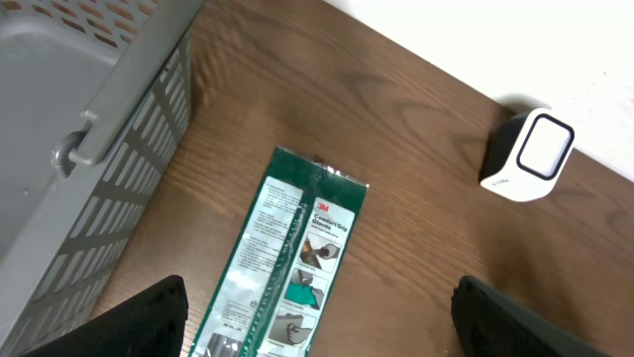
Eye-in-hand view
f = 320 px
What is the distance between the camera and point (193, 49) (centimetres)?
about 43.5 centimetres
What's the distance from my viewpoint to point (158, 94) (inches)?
about 8.6 inches
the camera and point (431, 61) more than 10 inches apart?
yep
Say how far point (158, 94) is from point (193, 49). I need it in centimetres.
about 25.4 centimetres
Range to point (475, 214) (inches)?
about 19.8 inches
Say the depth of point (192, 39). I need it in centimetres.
about 43.6 centimetres
